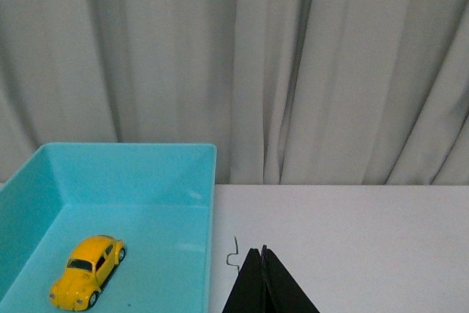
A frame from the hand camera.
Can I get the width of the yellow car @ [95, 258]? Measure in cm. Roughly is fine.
5
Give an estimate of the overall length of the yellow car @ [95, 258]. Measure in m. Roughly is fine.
0.09
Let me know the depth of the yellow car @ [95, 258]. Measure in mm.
404
